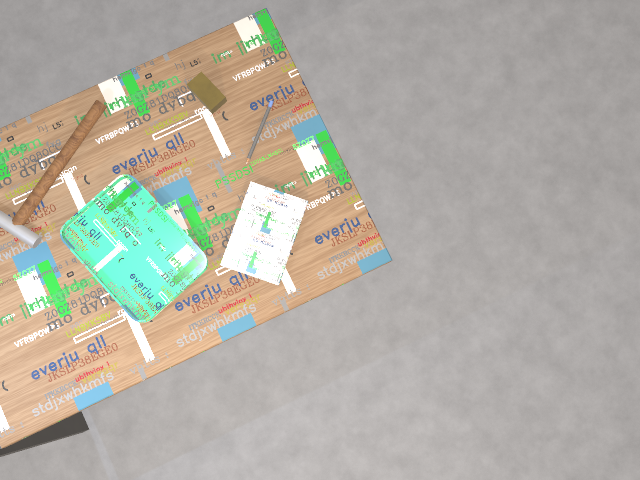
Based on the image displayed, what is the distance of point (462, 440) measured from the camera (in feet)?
7.46

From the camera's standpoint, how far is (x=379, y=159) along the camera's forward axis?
2385mm

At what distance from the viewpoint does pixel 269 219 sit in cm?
166.6

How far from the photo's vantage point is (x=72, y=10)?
2.44 meters

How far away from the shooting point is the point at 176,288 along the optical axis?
1.65m

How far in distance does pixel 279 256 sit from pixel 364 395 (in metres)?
0.77

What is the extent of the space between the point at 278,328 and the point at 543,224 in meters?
0.79

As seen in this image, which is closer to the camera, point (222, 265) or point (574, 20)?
point (222, 265)

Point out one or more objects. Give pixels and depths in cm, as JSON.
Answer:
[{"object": "block", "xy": [206, 92], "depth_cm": 168.5}, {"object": "tray", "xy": [134, 248], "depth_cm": 166.4}]

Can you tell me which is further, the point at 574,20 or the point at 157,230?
the point at 574,20

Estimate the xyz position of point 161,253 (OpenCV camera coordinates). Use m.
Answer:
(-0.312, 0.027, 1.663)

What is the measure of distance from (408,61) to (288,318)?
811 millimetres

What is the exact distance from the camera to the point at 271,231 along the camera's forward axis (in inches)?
65.44

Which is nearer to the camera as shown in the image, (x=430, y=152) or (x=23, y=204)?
(x=23, y=204)

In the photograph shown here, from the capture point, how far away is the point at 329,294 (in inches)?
91.66

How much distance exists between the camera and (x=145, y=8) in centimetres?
244.4

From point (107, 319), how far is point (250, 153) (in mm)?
430

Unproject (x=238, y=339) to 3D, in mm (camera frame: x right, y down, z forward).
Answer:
(-223, 272, 2308)
